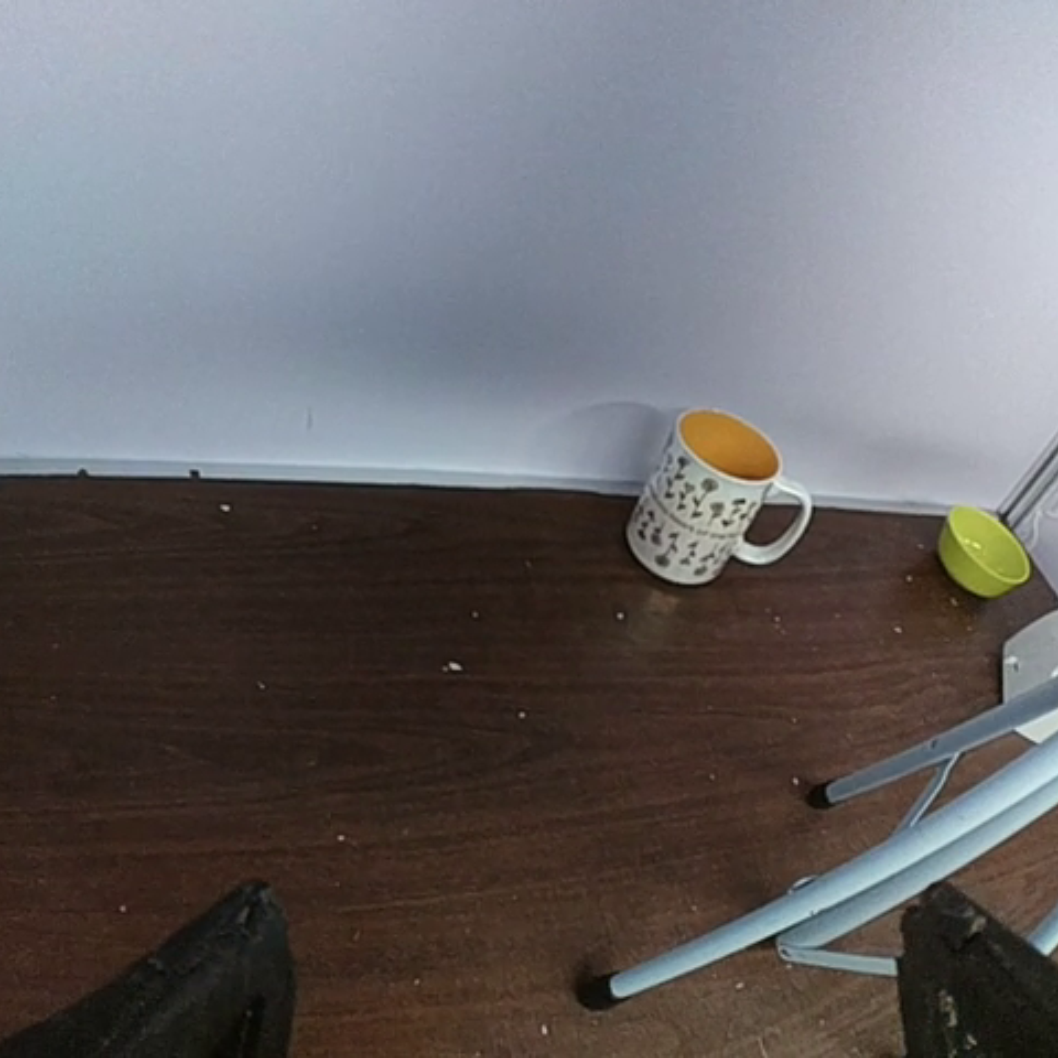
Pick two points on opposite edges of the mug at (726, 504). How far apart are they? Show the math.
Physical span ≈ 13.4 cm
Endpoints: (688, 583), (761, 432)
Span in pixels = sqrt((761 - 688)^2 + (583 - 432)^2) = 168 px
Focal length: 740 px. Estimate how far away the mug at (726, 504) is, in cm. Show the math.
Distance from the camera = focal length * physical span / span in pixels = 740 * 13.4 / 168 = 59.0 cm
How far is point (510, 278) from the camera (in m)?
0.515
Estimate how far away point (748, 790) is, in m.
0.482
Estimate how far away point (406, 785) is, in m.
0.414
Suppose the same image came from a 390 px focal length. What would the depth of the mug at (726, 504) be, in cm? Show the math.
Distance from the camera = focal length * physical span / span in pixels = 390 * 13.4 / 168 = 31.1 cm
